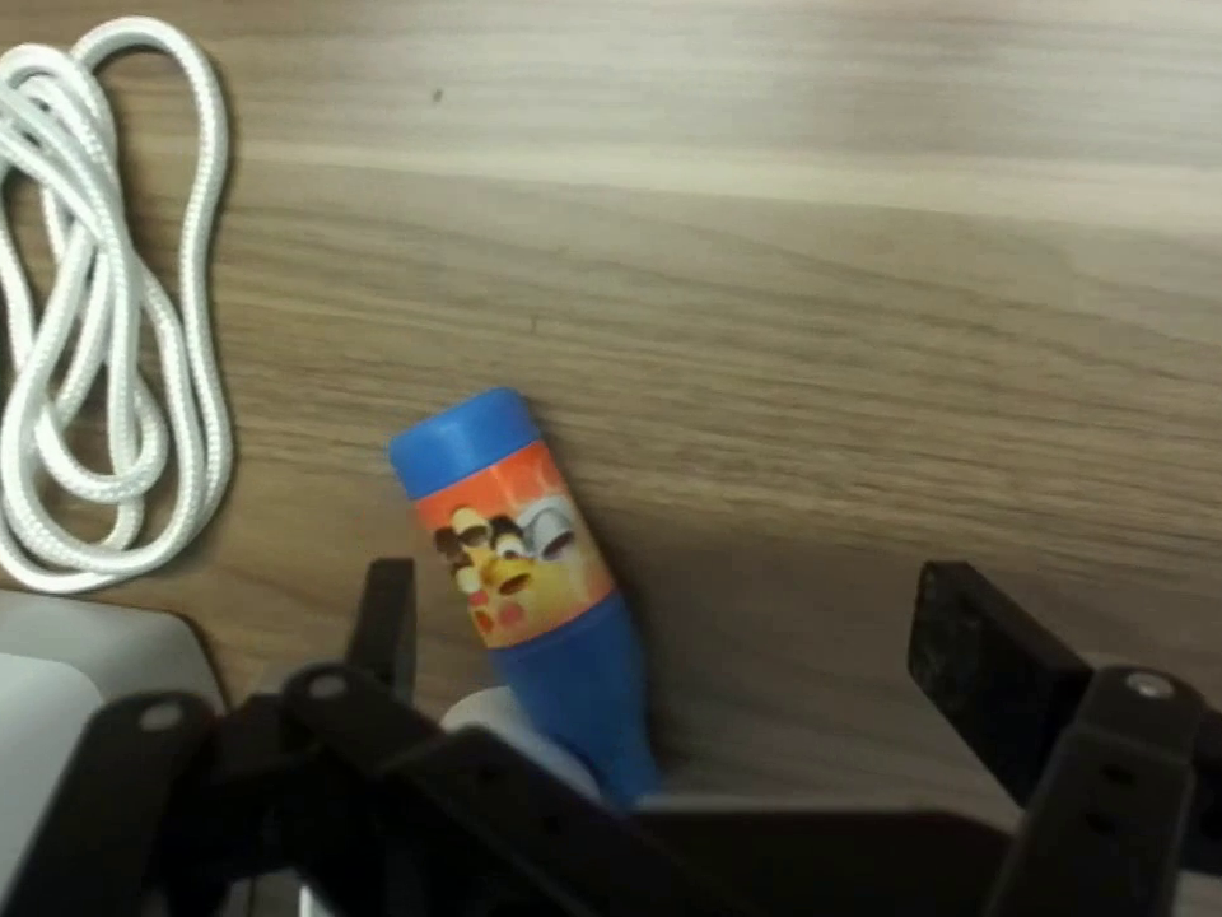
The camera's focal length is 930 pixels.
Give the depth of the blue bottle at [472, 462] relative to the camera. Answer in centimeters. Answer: 20.2 centimeters
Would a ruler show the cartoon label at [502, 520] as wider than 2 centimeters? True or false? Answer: true
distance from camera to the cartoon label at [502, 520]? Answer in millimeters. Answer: 203 millimeters
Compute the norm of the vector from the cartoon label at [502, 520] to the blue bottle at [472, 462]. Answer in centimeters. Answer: 1.4 centimeters
